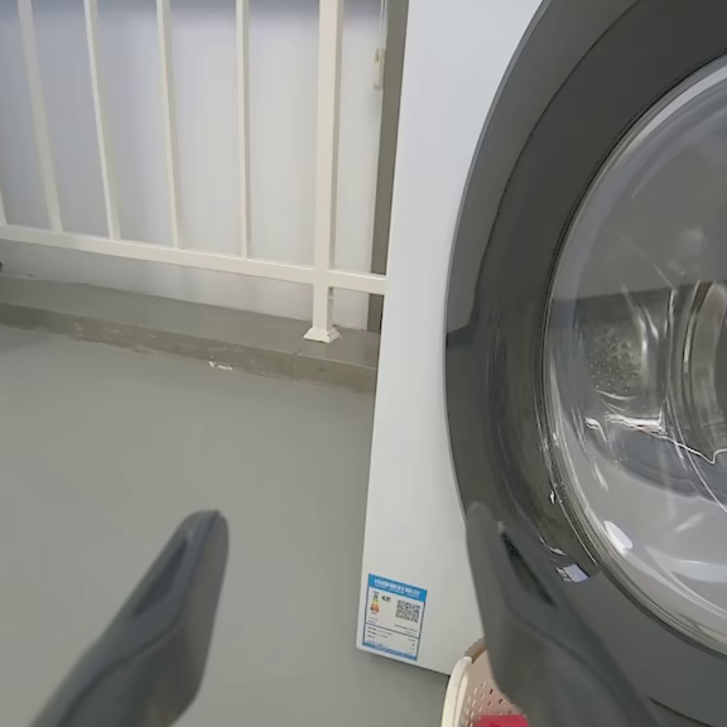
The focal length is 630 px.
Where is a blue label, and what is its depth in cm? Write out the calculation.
Location: (395, 616)
Opposite edges: (361, 613), (422, 623)
Apparent span = √((422 − 361)² + (623 − 613)²) = 62 px
Physical span ≈ 6.5 cm
Distance from the camera = focal length × physical span ÷ apparent span = 630 × 6.5 ÷ 62 = 66.0 cm
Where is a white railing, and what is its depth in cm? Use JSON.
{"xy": [326, 178], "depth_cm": 118.2}
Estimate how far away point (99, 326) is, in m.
1.464
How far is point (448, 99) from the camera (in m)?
0.429
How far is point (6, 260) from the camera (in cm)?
166.8
